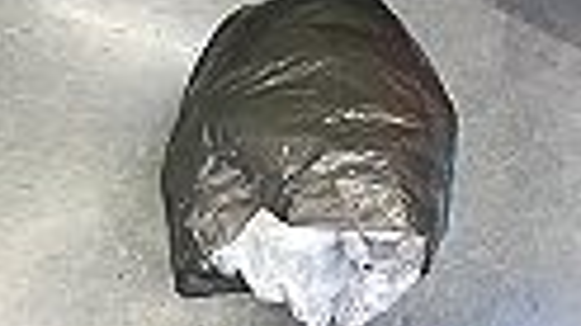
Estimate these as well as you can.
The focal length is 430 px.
The range from the camera to point <59, 224> is 18.7 inches.
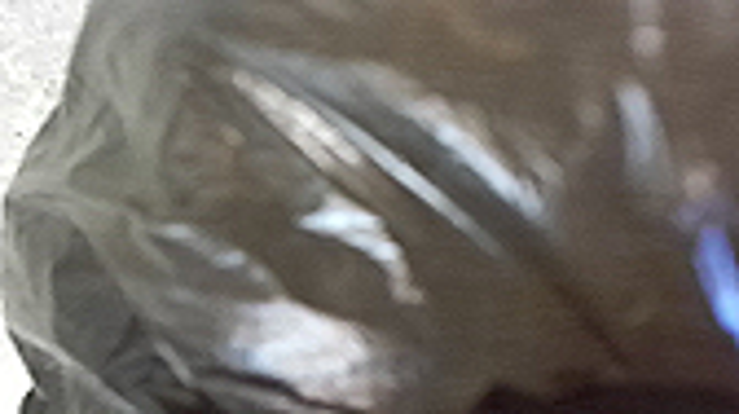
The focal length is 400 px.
The range from the camera to point <692, 81> is 3.8 inches.
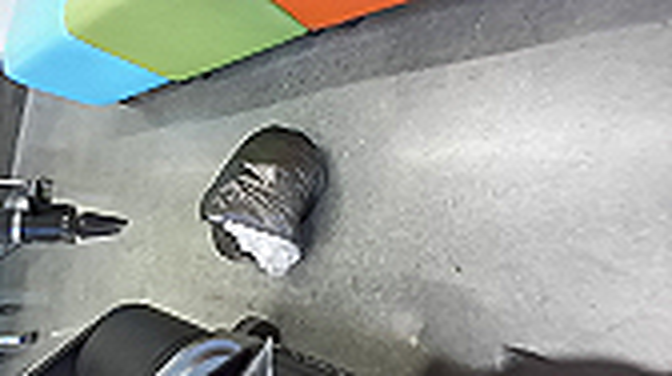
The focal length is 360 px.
The range from the camera to point <262, 254> is 34.2 inches.
